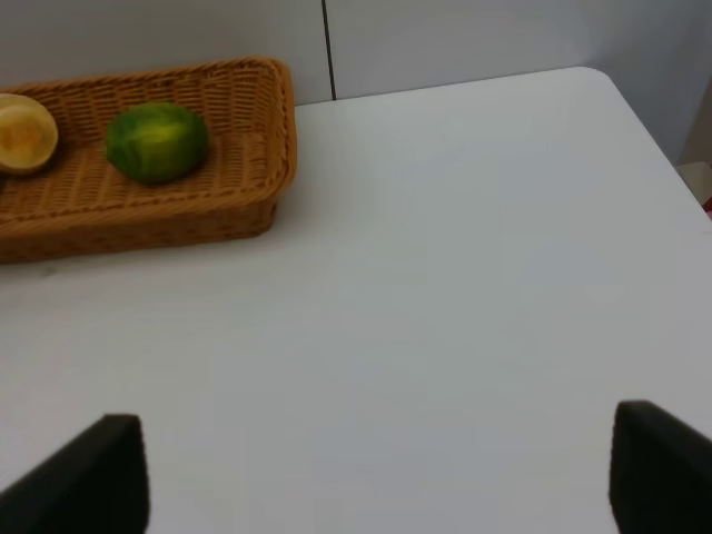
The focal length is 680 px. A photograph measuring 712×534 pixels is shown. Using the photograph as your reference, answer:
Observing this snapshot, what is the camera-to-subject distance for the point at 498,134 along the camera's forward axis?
2.019 feet

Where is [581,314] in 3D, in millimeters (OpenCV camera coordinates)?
(153, 31, 468)

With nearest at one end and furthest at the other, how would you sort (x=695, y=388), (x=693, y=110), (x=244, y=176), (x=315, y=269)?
(x=695, y=388) < (x=315, y=269) < (x=244, y=176) < (x=693, y=110)

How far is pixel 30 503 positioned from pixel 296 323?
15.37 inches

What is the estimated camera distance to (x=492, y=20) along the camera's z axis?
2.091 feet

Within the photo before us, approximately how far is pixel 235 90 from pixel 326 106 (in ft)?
0.301

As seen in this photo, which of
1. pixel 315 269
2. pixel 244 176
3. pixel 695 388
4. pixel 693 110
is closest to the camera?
pixel 695 388

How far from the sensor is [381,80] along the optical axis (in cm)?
66.9

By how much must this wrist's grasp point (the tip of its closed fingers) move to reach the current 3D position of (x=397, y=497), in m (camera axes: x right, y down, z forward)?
(0.019, 0.100, 0.265)

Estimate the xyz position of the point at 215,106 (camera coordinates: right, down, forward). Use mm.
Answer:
(-132, -149, 627)

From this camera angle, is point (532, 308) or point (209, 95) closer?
point (532, 308)

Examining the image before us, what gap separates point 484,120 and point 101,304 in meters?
0.370

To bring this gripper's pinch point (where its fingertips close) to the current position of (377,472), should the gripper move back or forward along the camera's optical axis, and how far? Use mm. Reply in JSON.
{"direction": "forward", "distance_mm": 277}

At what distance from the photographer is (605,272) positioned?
1.622 ft

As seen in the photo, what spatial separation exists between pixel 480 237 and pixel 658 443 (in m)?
0.431

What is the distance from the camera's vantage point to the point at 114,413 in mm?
437

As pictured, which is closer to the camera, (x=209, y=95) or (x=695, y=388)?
(x=695, y=388)

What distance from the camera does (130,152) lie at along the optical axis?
0.547 metres

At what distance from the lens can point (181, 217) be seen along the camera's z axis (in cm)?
48.7

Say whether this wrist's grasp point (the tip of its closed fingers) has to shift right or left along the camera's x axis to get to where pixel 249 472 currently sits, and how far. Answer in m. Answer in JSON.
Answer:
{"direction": "left", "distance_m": 0.067}

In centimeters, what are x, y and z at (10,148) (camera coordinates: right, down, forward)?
(-28.3, -9.7, 55.6)

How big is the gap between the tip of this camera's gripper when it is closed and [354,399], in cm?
31.7

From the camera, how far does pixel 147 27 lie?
1.982 feet

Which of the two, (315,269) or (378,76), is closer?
(315,269)

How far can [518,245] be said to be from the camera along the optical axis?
20.39 inches

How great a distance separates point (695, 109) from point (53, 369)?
683 mm
